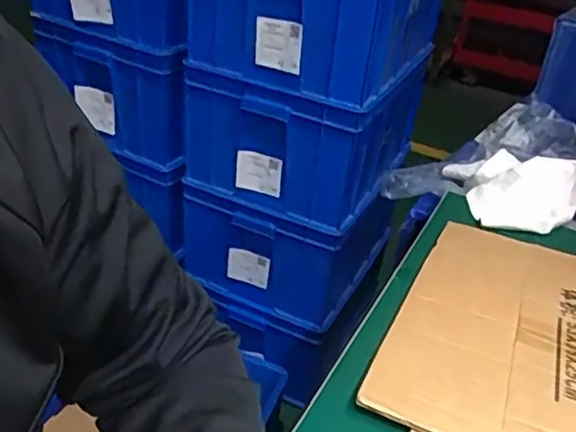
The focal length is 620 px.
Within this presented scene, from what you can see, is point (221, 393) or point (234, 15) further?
point (234, 15)

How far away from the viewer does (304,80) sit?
1183 mm

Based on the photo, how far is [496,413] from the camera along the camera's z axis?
58.8 cm

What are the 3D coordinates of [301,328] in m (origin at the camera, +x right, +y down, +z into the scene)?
(0.032, 0.273, 1.496)

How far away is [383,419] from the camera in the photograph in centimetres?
57.9

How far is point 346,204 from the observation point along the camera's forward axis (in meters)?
1.296

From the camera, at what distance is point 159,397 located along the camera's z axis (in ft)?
1.112

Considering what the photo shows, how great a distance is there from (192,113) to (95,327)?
3.575 feet

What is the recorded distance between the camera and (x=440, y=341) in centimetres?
67.1

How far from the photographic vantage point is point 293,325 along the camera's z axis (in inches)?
58.66

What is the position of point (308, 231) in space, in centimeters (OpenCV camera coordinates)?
(4.4, 3.3, 135.5)

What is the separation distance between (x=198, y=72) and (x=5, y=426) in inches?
44.44

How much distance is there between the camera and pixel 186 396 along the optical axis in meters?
0.338

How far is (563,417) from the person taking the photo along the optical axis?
1.923ft

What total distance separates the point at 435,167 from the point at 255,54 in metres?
0.430

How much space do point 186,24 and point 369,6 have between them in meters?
0.394

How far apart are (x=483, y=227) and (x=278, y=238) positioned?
0.595m

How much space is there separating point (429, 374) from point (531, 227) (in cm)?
34.9

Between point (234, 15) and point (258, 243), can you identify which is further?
point (258, 243)

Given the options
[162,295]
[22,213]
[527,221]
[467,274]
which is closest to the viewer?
[22,213]

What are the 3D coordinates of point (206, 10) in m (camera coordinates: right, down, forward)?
(-0.161, -0.407, 1.226)

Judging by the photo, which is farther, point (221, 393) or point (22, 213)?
point (221, 393)

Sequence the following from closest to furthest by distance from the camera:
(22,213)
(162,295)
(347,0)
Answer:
(22,213) < (162,295) < (347,0)
